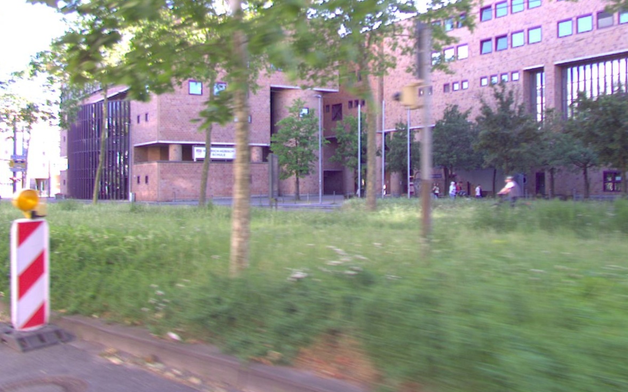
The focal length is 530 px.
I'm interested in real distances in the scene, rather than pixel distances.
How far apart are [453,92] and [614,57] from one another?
1659 cm

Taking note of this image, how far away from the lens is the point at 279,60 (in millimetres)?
4223

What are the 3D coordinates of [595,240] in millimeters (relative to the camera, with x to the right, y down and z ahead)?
(6075, 945, 11143)

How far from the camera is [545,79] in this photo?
4792 cm

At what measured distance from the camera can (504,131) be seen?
27.1 m

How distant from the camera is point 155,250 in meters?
7.41

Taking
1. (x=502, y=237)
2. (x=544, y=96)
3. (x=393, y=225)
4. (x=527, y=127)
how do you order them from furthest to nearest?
(x=544, y=96)
(x=527, y=127)
(x=393, y=225)
(x=502, y=237)

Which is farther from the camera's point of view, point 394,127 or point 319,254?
point 394,127

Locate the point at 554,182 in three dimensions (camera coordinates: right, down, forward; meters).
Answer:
(19.87, -1.04, 42.63)

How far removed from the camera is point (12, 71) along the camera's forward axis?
131 ft

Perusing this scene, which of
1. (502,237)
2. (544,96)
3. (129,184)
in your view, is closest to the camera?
(502,237)

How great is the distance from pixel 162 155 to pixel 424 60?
5863cm

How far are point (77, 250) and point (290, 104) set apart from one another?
56.2 m

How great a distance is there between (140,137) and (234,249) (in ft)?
182

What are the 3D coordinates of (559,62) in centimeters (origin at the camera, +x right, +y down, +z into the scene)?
(2253, -1189, 4690)

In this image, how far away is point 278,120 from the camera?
6325 centimetres

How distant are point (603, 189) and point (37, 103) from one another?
1863 inches

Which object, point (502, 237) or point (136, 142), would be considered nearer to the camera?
point (502, 237)

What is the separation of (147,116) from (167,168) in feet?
21.7

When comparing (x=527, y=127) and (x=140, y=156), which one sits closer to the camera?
(x=527, y=127)

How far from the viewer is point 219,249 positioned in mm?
7800

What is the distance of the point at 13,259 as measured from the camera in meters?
8.21

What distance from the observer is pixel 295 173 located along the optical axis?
5033 cm
